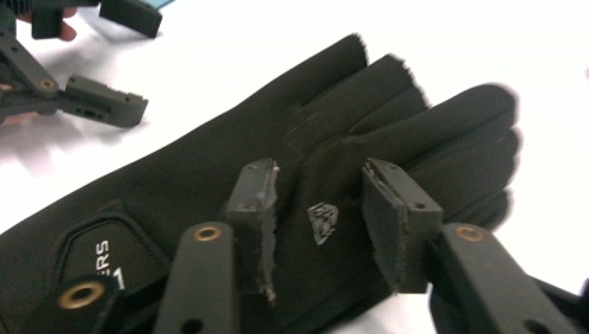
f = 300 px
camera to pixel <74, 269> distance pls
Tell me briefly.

Along the camera's viewing axis, pixel <74, 269> is 11.0 cm out.

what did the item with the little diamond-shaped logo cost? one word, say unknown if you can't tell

Unknown

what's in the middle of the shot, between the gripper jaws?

black fabric gloves

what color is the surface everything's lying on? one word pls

White

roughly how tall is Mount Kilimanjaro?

about 5,900 m

